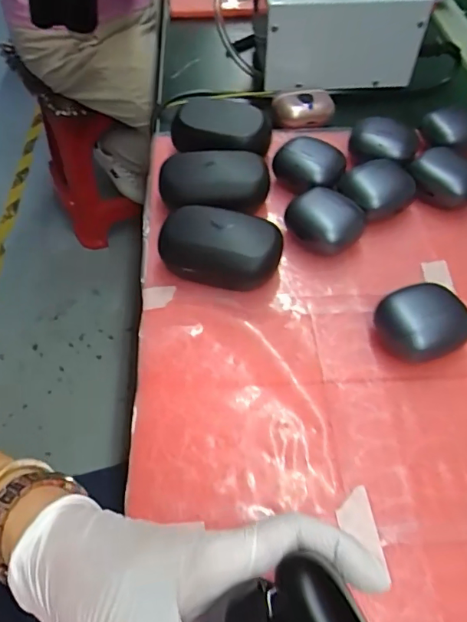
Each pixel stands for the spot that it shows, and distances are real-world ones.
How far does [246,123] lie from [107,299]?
0.904 m

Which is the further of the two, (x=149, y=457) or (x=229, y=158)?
(x=229, y=158)

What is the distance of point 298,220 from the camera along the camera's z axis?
0.348m

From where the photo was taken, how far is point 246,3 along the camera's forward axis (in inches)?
24.28

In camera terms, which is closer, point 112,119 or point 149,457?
point 149,457

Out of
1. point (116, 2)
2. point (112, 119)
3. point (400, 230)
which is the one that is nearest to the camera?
point (400, 230)

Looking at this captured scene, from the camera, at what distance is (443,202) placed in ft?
1.250

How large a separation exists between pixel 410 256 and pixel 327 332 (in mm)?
100

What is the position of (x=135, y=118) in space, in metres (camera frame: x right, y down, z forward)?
(-0.203, -0.398, 0.978)

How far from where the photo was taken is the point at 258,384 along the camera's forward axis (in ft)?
0.984

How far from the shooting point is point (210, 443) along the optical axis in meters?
0.277

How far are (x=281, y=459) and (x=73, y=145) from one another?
109.7 cm

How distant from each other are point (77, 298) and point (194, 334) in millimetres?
990

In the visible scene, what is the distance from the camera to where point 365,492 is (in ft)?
0.853

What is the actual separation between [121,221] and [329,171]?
38.43 inches

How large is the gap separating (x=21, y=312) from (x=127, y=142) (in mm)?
495

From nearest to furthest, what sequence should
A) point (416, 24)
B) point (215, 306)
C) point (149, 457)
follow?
point (149, 457)
point (215, 306)
point (416, 24)

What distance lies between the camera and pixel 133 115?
972 mm

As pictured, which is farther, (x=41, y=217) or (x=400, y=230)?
(x=41, y=217)

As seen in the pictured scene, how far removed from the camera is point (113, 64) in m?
0.956

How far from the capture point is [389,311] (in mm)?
301

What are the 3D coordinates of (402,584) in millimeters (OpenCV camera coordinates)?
(84, 136, 234)

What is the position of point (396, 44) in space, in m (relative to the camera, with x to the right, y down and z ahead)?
(0.156, -0.255, 0.453)
